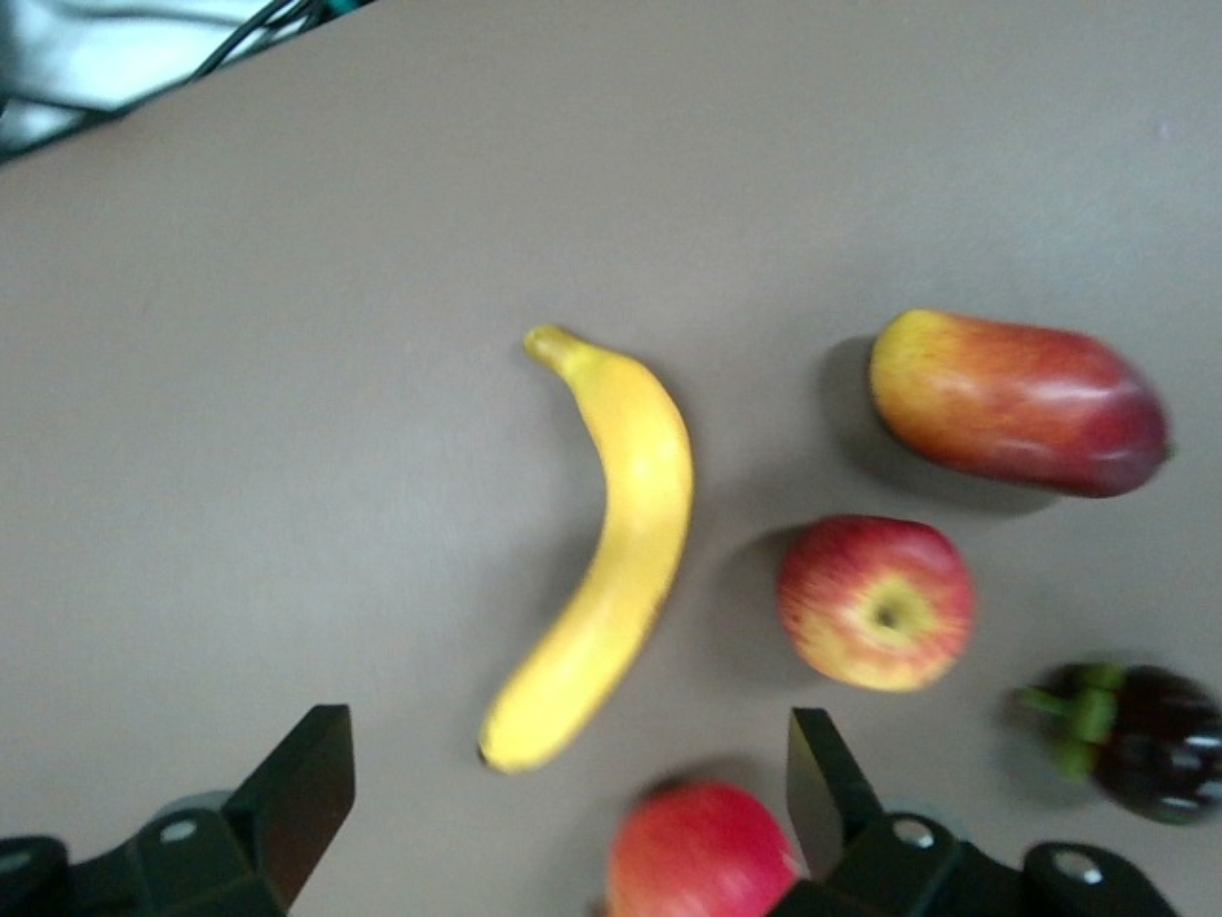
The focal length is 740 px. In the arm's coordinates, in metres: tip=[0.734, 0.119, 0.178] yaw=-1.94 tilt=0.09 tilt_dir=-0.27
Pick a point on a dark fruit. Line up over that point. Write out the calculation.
Dark fruit: pixel (1138, 726)
Going straight down, the gripper lands at: (595, 620)
Gap right in the image ~ 0.217 m
Gap up in the image ~ -0.047 m
Image right, in the arm's axes = (cos(yaw), sin(yaw)) = (cos(-1.94), sin(-1.94)) = (-0.361, -0.933)
Image up, in the arm's axes = (-sin(yaw), cos(yaw)) = (0.933, -0.361)
Move = gap right * image right + gap up * image up = 0.217 * (-0.361, -0.933) + (-0.047) * (0.933, -0.361) = (-0.122, -0.185) m
Target = tip + move = (0.734, 0.119) + (-0.122, -0.185) = (0.612, -0.066) m
Distance to move = sqrt((-0.122)**2 + (-0.185)**2) = 0.222 m
Already lined up (within 0.02 m)? 0.222 >= 0.02, so no
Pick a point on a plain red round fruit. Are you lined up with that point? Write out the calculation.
Plain red round fruit: pixel (697, 851)
Going straight down, the gripper lands at: (595, 620)
Gap right in the image ~ 0.039 m
Gap up in the image ~ -0.086 m
Image right, in the arm's axes = (cos(yaw), sin(yaw)) = (cos(-1.94), sin(-1.94)) = (-0.361, -0.933)
Image up, in the arm's axes = (-sin(yaw), cos(yaw)) = (0.933, -0.361)
Move = gap right * image right + gap up * image up = 0.039 * (-0.361, -0.933) + (-0.086) * (0.933, -0.361) = (-0.094, -0.005) m
Target = tip + move = (0.734, 0.119) + (-0.094, -0.005) = (0.640, 0.114) m
Distance to move = sqrt((-0.094)**2 + (-0.005)**2) = 0.094 m
Lined up (within 0.02 m)? 0.094 >= 0.02, so no
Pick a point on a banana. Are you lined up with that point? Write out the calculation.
Banana: pixel (575, 667)
Going straight down, the gripper lands at: (595, 620)
Gap right in the image ~ -0.009 m
Gap up in the image ~ -0.019 m
Image right, in the arm's axes = (cos(yaw), sin(yaw)) = (cos(-1.94), sin(-1.94)) = (-0.361, -0.933)
Image up, in the arm's axes = (-sin(yaw), cos(yaw)) = (0.933, -0.361)
Move = gap right * image right + gap up * image up = -0.009 * (-0.361, -0.933) + (-0.019) * (0.933, -0.361) = (-0.014, 0.015) m
Target = tip + move = (0.734, 0.119) + (-0.014, 0.015) = (0.720, 0.134) m
Distance to move = sqrt((-0.014)**2 + 0.015**2) = 0.021 m
Lined up (within 0.02 m)? 0.021 >= 0.02, so no
